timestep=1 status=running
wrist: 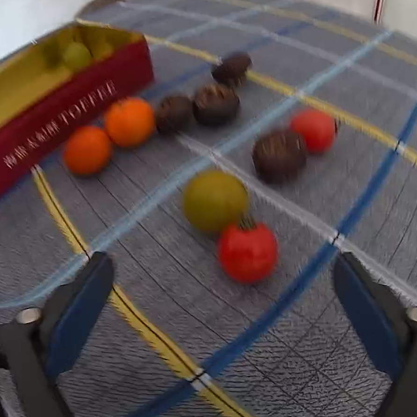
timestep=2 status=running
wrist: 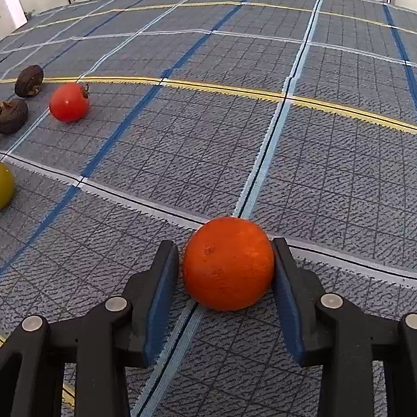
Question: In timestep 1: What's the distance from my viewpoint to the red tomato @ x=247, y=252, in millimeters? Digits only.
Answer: 129

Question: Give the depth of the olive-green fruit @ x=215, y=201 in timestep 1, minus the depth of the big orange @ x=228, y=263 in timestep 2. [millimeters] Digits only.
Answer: 53

